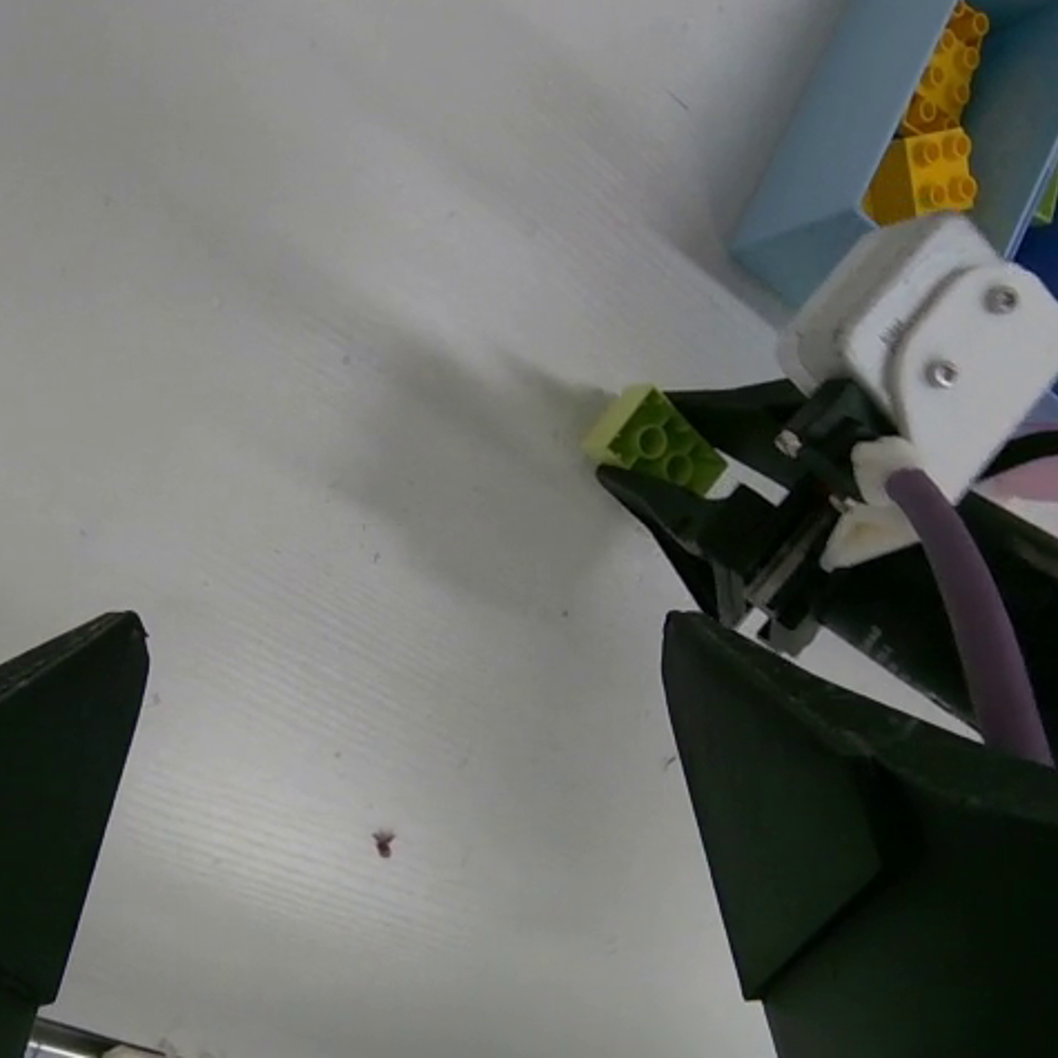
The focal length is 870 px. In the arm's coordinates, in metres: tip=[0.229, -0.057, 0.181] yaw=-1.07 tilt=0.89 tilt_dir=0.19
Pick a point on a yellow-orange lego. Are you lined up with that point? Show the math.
Yellow-orange lego: pixel (923, 179)
Spot straight below the gripper: (243, 556)
Error right in the picture ~ 0.254 m
Error up in the picture ~ 0.143 m
Picture right, in the arm's axes = (cos(yaw), sin(yaw)) = (cos(-1.07), sin(-1.07)) = (0.480, -0.877)
Picture up, in the arm's axes = (-sin(yaw), cos(yaw)) = (0.877, 0.480)
Move = error right * picture right + error up * picture up = 0.254 * (0.480, -0.877) + 0.143 * (0.877, 0.480) = (0.247, -0.154) m
Target = tip + move = (0.229, -0.057) + (0.247, -0.154) = (0.476, -0.211) m
Distance to move = sqrt(0.247**2 + (-0.154)**2) = 0.291 m
Lined up (within 0.02 m)? 0.291 >= 0.02, so no
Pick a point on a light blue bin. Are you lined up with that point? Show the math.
Light blue bin: pixel (1045, 45)
Spot straight below the gripper: (243, 556)
Error right in the picture ~ 0.329 m
Error up in the picture ~ 0.209 m
Picture right, in the arm's axes = (cos(yaw), sin(yaw)) = (cos(-1.07), sin(-1.07)) = (0.480, -0.877)
Picture up, in the arm's axes = (-sin(yaw), cos(yaw)) = (0.877, 0.480)
Move = error right * picture right + error up * picture up = 0.329 * (0.480, -0.877) + 0.209 * (0.877, 0.480) = (0.341, -0.188) m
Target = tip + move = (0.229, -0.057) + (0.341, -0.188) = (0.570, -0.245) m
Distance to move = sqrt(0.341**2 + (-0.188)**2) = 0.389 m
Lined up (within 0.02 m)? 0.389 >= 0.02, so no
